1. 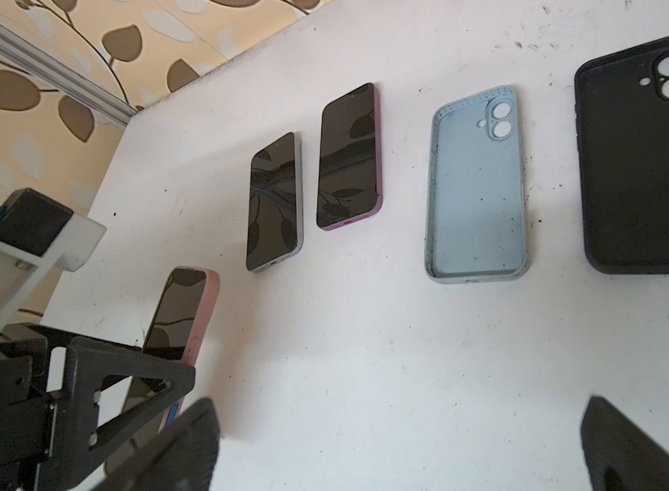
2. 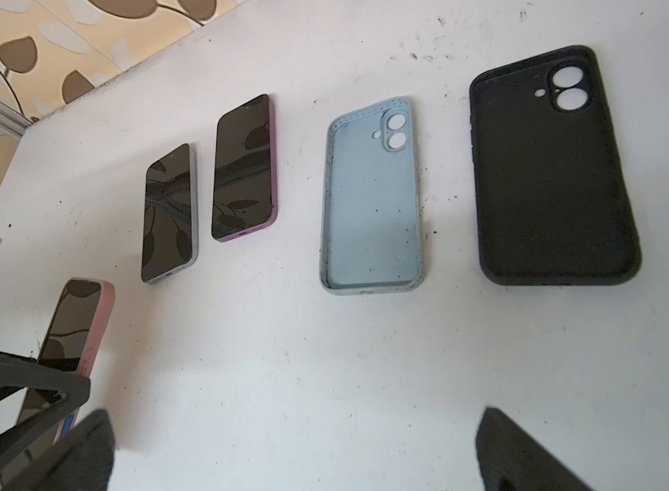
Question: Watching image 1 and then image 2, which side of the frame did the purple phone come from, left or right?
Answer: right

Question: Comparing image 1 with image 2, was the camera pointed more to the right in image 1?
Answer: no

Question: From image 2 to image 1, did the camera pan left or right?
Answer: left

